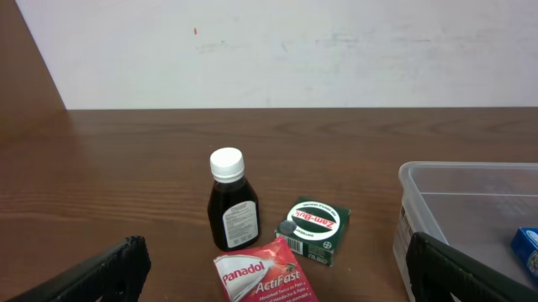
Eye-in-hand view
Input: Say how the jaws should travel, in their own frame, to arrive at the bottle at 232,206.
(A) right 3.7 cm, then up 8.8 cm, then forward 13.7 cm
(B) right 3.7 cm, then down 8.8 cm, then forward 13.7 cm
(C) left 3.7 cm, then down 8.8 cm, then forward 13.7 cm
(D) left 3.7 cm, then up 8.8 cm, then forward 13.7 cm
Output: (C) left 3.7 cm, then down 8.8 cm, then forward 13.7 cm
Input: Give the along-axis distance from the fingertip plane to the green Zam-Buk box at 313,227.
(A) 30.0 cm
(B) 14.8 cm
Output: (B) 14.8 cm
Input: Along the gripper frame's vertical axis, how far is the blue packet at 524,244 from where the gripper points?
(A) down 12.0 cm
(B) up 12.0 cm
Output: (A) down 12.0 cm
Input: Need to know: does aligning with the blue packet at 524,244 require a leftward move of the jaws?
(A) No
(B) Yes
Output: (A) No
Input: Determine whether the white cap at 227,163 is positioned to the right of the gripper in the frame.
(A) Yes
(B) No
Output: (B) No
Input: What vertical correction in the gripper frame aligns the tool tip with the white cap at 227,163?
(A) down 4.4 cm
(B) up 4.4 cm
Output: (A) down 4.4 cm
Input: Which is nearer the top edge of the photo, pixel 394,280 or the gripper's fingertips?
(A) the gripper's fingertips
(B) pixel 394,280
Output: (A) the gripper's fingertips
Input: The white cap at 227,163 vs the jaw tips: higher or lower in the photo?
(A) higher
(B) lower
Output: (A) higher
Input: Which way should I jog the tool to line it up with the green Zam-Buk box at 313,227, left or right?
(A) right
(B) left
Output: (A) right
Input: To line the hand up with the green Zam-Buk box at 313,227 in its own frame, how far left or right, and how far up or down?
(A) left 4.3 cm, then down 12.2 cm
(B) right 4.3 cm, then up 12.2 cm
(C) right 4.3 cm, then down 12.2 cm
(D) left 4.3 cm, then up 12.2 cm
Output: (C) right 4.3 cm, then down 12.2 cm
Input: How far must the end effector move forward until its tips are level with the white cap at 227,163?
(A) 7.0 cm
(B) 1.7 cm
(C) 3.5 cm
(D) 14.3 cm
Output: (D) 14.3 cm
